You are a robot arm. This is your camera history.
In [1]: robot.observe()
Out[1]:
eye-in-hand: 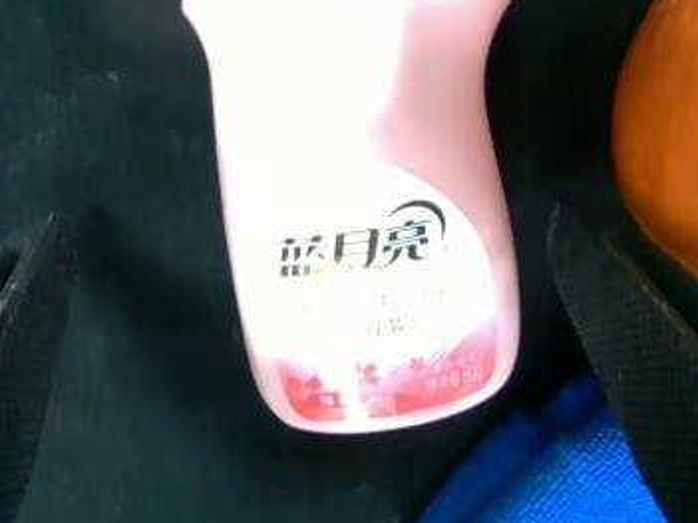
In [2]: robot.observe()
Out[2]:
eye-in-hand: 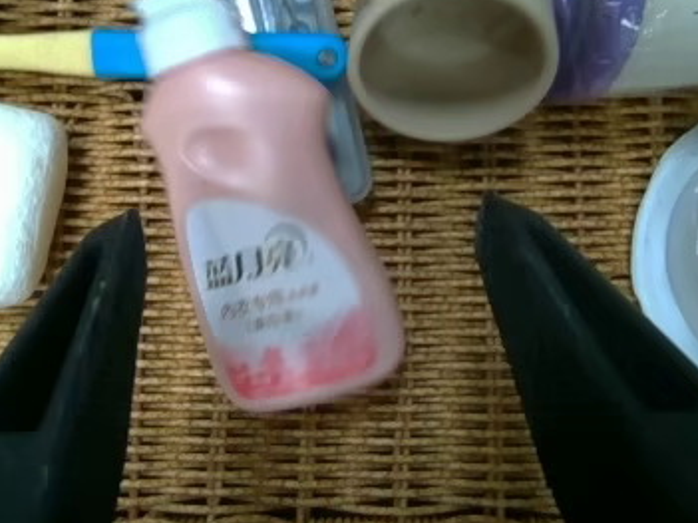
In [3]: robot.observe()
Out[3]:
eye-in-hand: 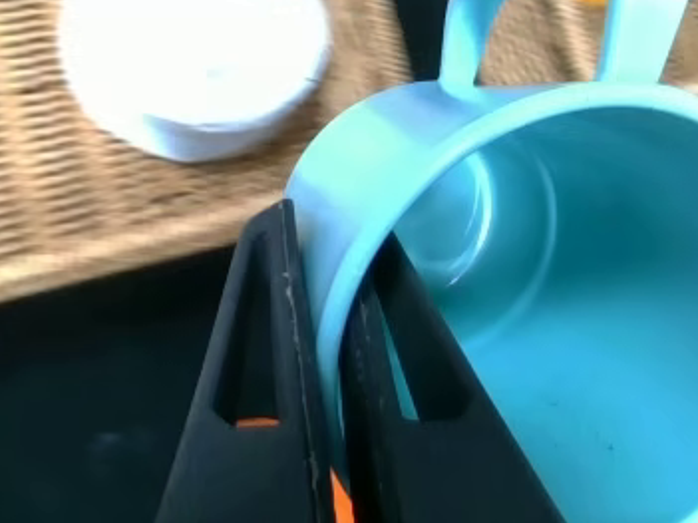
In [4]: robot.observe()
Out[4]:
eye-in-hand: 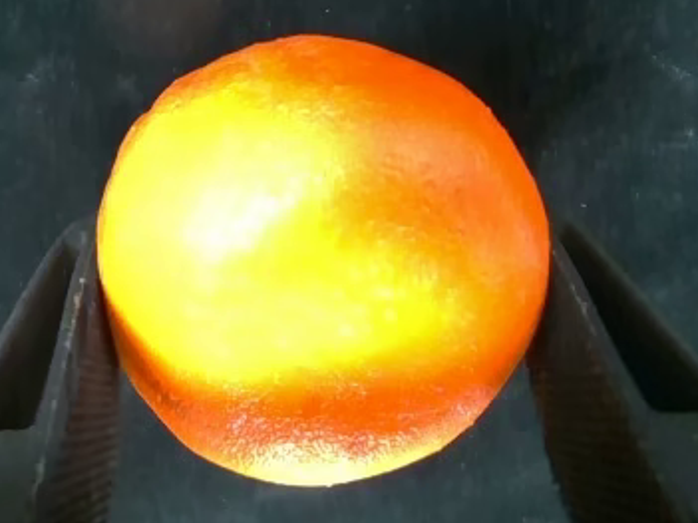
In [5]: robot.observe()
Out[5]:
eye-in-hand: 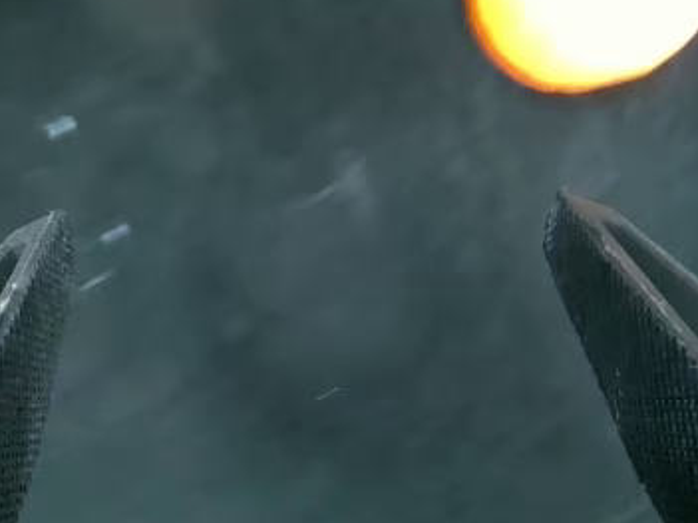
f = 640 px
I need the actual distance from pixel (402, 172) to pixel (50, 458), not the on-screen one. 15.1 centimetres
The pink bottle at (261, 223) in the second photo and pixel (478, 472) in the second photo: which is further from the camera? pixel (478, 472) in the second photo
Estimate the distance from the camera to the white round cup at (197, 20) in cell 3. 23.9 centimetres
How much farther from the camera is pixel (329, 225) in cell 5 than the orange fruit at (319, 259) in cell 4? 13.8 centimetres
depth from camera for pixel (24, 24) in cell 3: 25.4 centimetres
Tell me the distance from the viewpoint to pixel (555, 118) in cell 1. 13.2 centimetres
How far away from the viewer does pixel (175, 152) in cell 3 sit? 26.3 centimetres
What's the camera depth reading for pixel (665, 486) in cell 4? 7.3 centimetres
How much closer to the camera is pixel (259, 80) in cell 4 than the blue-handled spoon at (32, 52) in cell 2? 10.3 centimetres
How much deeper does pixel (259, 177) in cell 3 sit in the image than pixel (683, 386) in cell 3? 15.7 centimetres
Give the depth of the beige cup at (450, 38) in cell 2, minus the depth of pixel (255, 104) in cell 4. 9.5 centimetres
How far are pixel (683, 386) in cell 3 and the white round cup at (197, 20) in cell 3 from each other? 19.9 centimetres
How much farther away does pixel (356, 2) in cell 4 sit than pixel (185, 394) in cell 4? 3.0 centimetres
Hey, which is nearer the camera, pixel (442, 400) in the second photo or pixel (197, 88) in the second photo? pixel (197, 88) in the second photo
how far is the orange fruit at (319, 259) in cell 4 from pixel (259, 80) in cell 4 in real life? 2.6 centimetres
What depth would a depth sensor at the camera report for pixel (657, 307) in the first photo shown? 9.6 centimetres
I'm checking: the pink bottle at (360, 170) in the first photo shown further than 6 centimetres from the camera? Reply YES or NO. YES
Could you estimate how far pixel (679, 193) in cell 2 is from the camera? 20.8 centimetres
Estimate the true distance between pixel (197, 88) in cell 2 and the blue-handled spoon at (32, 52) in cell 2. 7.0 centimetres
